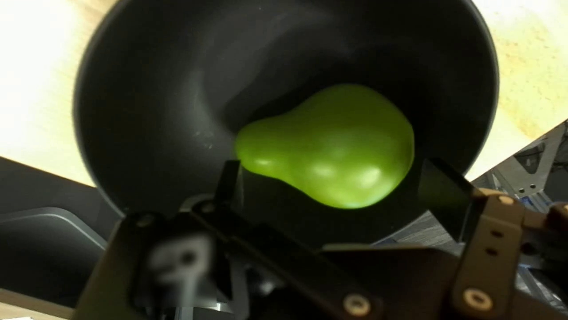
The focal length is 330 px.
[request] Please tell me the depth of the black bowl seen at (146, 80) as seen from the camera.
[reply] I'd estimate 15.0 cm.
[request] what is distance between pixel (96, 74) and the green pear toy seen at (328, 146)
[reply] 10.0 cm or so.
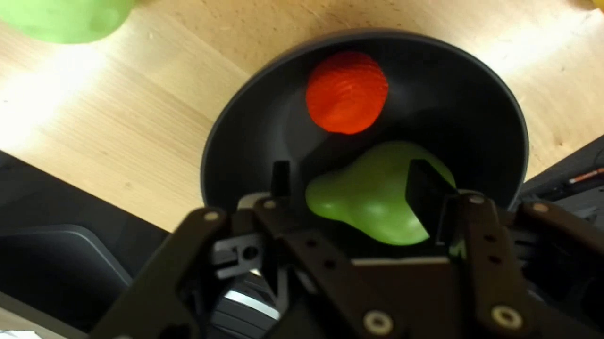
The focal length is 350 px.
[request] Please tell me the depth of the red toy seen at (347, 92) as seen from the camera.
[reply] I'd estimate 16.5 cm.
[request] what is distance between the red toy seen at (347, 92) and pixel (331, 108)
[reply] 1.1 cm or so.
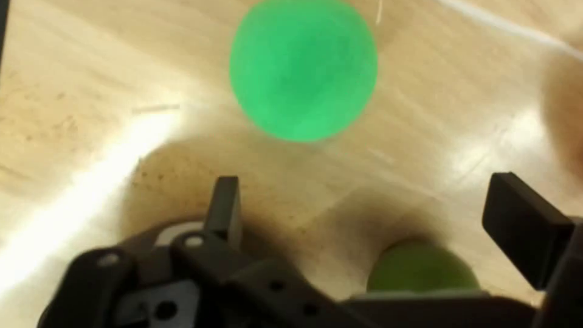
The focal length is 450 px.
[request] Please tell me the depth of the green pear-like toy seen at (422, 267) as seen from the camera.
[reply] I'd estimate 22.9 cm.
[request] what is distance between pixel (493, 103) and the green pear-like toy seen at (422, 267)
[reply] 8.9 cm or so.
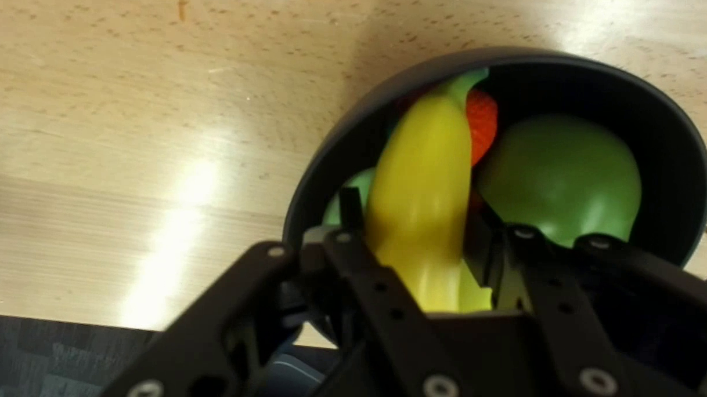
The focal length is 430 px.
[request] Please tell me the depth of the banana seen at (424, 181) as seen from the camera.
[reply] I'd estimate 14.7 cm.
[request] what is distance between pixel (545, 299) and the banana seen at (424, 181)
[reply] 6.5 cm or so.
